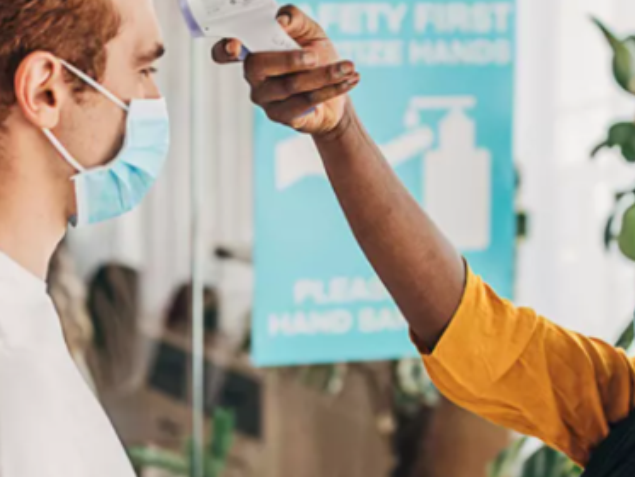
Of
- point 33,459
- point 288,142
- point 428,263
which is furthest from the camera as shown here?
point 288,142

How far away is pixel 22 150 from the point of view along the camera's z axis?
114 cm

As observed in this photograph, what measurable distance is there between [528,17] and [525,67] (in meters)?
0.12

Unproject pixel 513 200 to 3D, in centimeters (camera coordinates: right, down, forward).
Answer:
(46, -9, 307)

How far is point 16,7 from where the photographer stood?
3.56 ft

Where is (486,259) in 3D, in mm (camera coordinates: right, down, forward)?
(397, 50, 3081)

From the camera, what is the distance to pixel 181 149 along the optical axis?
2.99 meters

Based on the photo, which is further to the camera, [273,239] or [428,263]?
[273,239]

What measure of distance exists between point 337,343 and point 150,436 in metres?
0.49

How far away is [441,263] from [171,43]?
1.59 m

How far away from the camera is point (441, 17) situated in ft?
9.92

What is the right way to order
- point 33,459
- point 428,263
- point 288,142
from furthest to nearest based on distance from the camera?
point 288,142 > point 428,263 > point 33,459

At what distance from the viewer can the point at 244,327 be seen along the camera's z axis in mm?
3047

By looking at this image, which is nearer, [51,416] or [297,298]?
[51,416]

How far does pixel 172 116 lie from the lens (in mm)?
2989

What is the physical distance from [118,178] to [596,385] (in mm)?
704

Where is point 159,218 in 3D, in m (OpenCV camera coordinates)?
(-0.36, -0.05, 3.04)

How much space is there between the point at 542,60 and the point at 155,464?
133 centimetres

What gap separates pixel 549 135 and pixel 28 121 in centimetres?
225

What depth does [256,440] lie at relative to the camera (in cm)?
315

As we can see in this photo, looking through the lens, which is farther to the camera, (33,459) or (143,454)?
(143,454)

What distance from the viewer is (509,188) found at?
121 inches

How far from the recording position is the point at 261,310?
299cm
